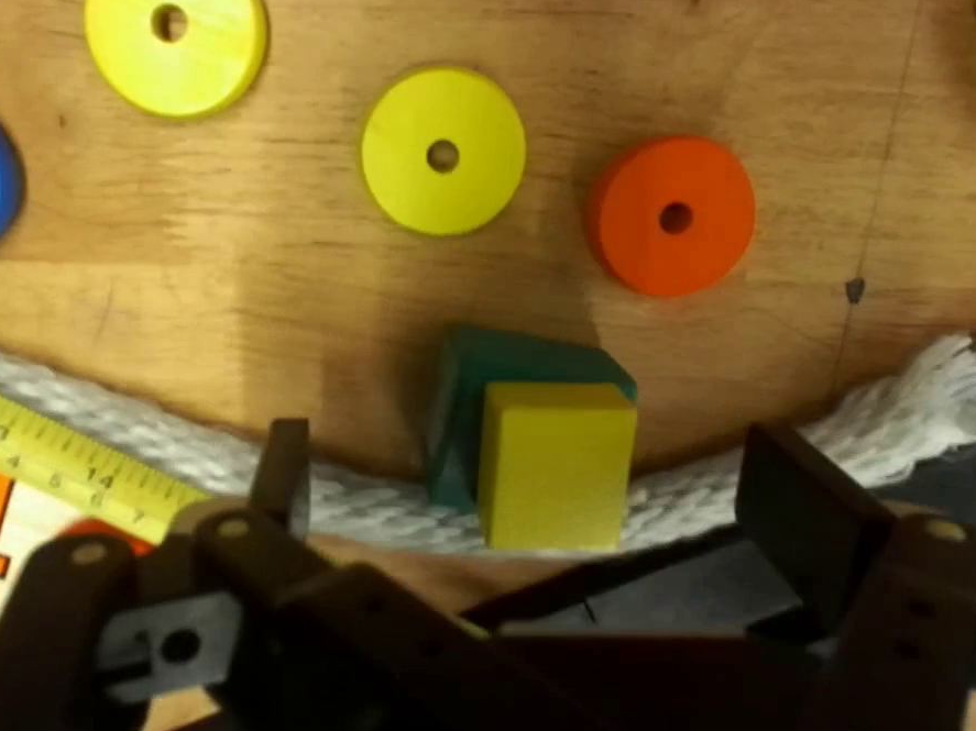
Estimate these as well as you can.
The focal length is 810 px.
From the image, the width of the yellow block at <561, 428> is estimated at 0.031 m.
